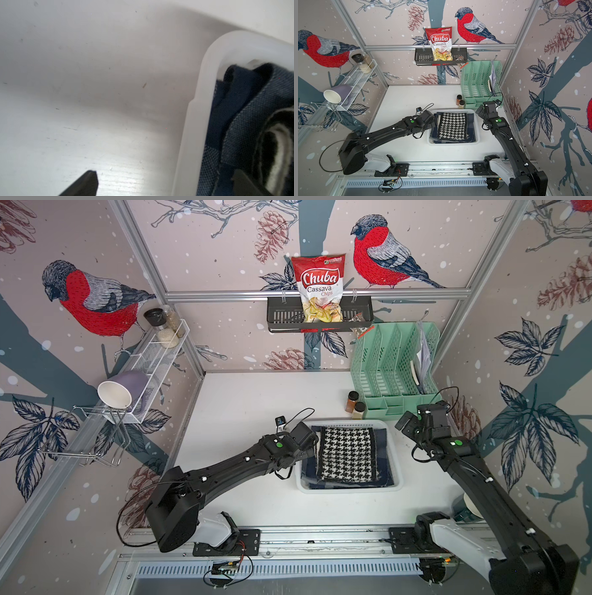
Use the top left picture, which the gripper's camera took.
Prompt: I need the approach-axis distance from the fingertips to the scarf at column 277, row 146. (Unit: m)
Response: 0.019

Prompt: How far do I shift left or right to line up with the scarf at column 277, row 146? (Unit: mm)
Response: right by 86

